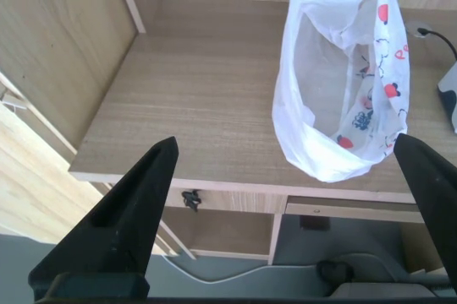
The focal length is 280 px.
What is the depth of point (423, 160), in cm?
10.8
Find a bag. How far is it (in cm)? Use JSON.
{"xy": [344, 85], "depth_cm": 49.8}
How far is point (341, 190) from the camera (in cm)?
38.9
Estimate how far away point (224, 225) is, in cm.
96.7
